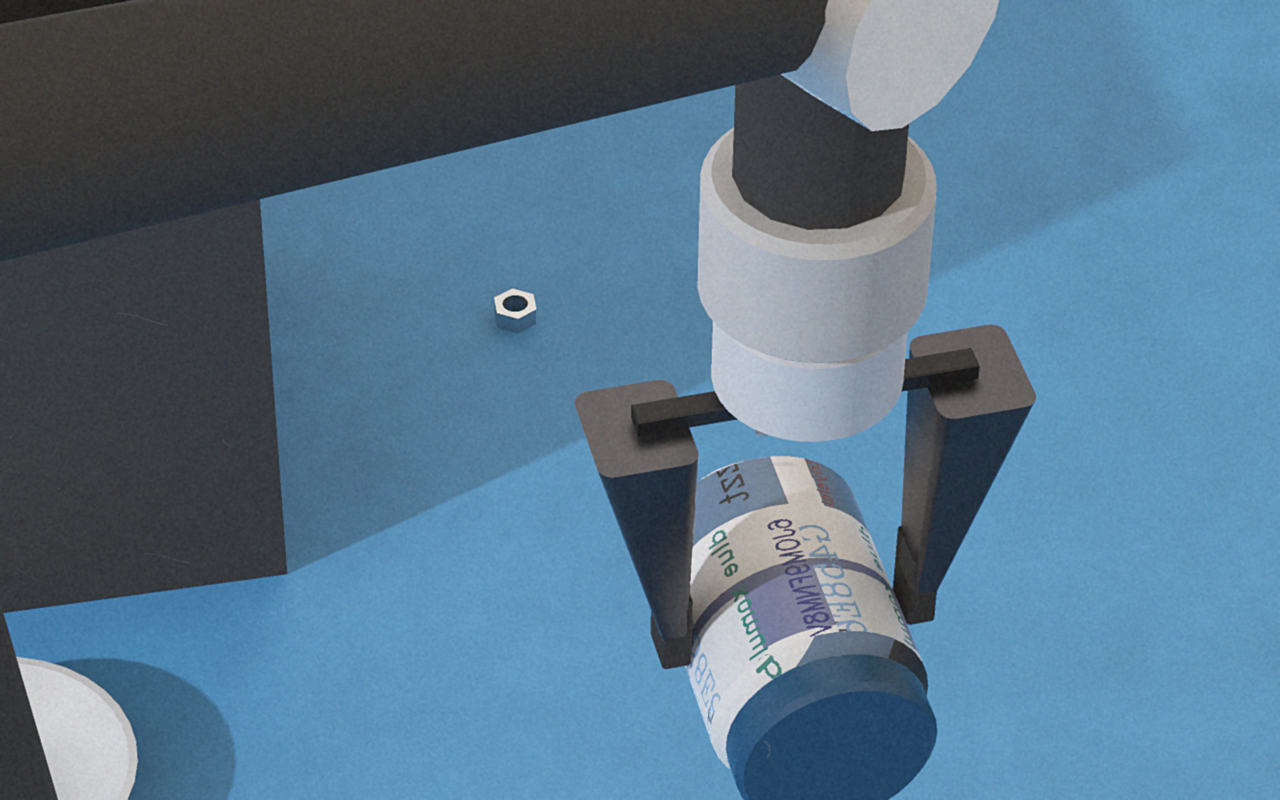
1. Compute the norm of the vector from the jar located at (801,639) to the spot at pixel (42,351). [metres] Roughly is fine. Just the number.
0.3
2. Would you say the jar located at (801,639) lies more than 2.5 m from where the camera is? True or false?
False
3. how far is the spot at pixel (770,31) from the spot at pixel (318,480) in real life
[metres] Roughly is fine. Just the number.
0.6
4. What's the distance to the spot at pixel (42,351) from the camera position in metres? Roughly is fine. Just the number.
1.3
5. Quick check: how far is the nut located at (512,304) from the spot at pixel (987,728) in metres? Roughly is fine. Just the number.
0.3
